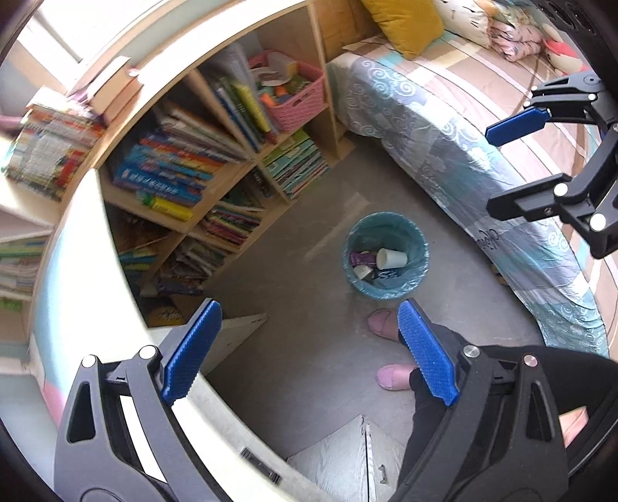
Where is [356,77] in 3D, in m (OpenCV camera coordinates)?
(0.140, -0.494, 0.587)

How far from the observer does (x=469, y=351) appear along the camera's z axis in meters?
0.063

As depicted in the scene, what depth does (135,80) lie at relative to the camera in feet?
0.921

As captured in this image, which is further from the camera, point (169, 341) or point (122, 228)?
point (122, 228)

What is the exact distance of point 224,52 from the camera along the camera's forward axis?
34.9cm

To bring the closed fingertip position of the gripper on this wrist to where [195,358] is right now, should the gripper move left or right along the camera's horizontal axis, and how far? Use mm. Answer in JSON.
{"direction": "left", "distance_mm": 45}

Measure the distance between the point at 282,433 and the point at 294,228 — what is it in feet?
2.889

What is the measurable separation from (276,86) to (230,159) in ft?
0.823

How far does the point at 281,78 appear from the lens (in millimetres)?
568

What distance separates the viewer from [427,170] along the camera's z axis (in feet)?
2.220

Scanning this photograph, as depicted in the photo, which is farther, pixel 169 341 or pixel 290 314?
pixel 290 314

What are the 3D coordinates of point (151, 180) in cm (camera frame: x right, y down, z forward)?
(-37.3, -14.4, 46.1)

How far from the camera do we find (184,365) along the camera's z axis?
68 millimetres

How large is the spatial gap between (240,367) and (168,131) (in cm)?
87.9

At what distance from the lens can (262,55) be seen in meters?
0.568

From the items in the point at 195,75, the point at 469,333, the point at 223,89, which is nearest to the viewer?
the point at 195,75

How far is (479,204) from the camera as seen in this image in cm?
56.4

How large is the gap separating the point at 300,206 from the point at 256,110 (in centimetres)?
52.5

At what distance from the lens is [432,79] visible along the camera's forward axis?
1.667 feet

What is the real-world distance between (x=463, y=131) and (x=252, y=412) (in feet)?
4.037

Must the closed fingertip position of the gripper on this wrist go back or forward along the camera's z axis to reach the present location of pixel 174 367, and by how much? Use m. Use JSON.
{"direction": "back", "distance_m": 0.069}

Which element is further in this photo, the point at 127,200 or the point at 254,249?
the point at 254,249

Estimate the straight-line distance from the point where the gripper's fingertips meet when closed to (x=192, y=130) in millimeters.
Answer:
464

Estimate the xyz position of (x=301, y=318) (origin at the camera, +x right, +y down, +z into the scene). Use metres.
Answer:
(-0.033, 0.293, 0.878)

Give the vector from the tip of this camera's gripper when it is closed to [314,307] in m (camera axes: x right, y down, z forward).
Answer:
(0.017, 0.215, 0.751)

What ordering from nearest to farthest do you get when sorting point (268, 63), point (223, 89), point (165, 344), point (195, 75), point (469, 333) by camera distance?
point (165, 344) → point (195, 75) → point (223, 89) → point (268, 63) → point (469, 333)

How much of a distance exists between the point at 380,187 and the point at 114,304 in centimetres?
96.0
